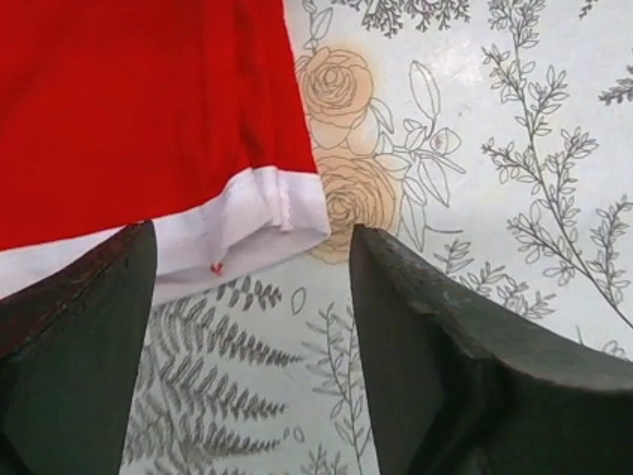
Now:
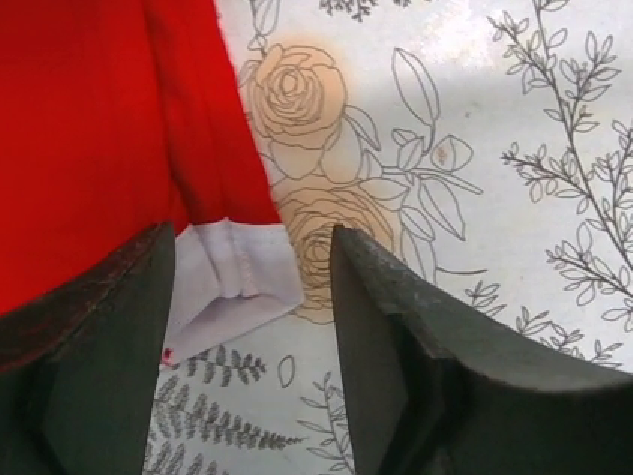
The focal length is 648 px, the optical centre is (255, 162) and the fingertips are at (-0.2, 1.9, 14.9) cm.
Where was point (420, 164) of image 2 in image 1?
[421, 146]
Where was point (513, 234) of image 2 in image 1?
[484, 205]
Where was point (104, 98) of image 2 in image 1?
[188, 68]
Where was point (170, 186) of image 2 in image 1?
[237, 139]
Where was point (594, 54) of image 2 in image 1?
[552, 81]
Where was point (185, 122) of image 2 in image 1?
[255, 94]
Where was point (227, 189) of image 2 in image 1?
[280, 145]
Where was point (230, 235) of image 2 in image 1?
[277, 180]
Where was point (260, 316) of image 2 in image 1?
[287, 251]
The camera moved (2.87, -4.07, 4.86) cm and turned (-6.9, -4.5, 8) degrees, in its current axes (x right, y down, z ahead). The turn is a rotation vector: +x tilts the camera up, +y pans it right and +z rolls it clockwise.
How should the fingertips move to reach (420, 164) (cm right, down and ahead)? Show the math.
Match in image 1: (421, 146)
Lens distortion: small
With the camera's turn undone = (421, 146) rotated by (6.9, 4.5, -8) degrees = (469, 39)
Parallax in y = 39 - 164 = -125 px
Pixels from centre = 39 - 162 = -123 px
Depth = (focal length × move down - pixels from centre × move ahead) / parallax = (648 × (-4.07) - (-123) × 4.86) / (-125) = (-2637.36 - (-597.78)) / (-125) = -2039.58 / (-125) = 16.3 cm
Right of the camera = (x - centre x) × depth / focal length = (420 - 255) × 16.3 / 648 = 4.2 cm
Down from the camera = (y - centre y) × depth / focal length = (164 - 162) × 16.3 / 648 = 0.1 cm
From the fingertips = (right, down, depth) - fingertips = (4.2, 0.1, 16.3) - (-0.2, 1.9, 14.9) = (4.4, -1.8, 1.4) cm
Between the fingers? no
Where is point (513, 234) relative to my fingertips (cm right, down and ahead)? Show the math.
Match in image 1: (484, 205)
Lens distortion: small
With the camera's turn undone = (484, 205) rotated by (6.9, 4.5, -8) degrees = (542, 90)
Parallax in y = 90 - 234 = -144 px
Pixels from centre = 90 - 162 = -72 px
Depth = (focal length × move down - pixels from centre × move ahead) / parallax = (648 × (-4.07) - (-72) × 4.86) / (-144) = (-2637.36 - (-349.92)) / (-144) = -2287.44 / (-144) = 15.9 cm
Right of the camera = (x - centre x) × depth / focal length = (513 - 255) × 15.9 / 648 = 6.3 cm
Down from the camera = (y - centre y) × depth / focal length = (234 - 162) × 15.9 / 648 = 1.8 cm
From the fingertips = (right, down, depth) - fingertips = (6.3, 1.8, 15.9) - (-0.2, 1.9, 14.9) = (6.5, -0.1, 1.0) cm
Between the fingers? no
